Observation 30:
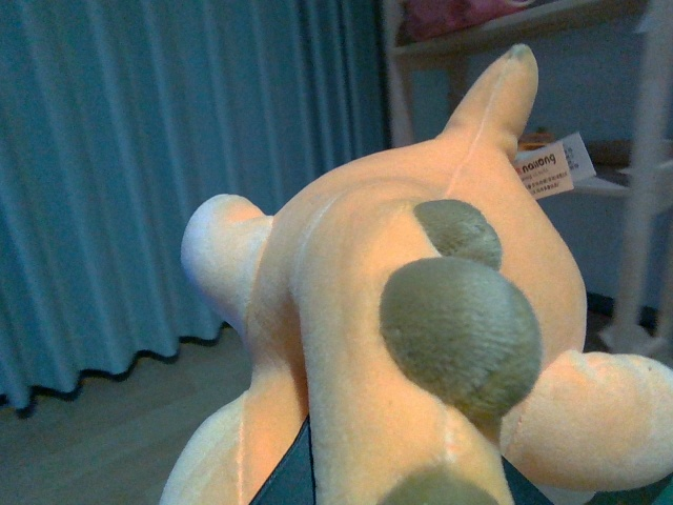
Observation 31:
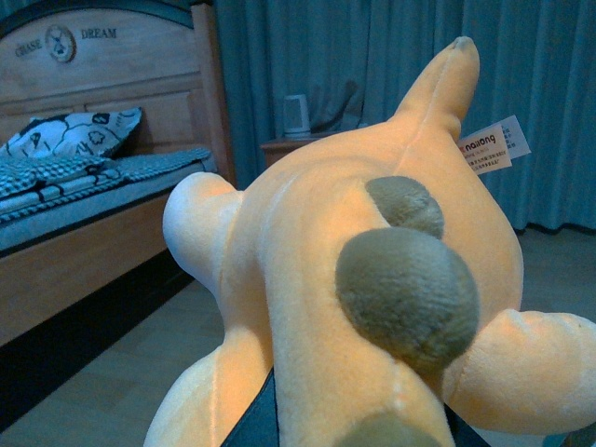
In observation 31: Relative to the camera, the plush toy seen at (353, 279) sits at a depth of 62 mm.
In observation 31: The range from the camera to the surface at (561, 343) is 116 mm.
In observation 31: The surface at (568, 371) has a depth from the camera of 111 mm.
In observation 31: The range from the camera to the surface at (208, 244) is 140 mm.
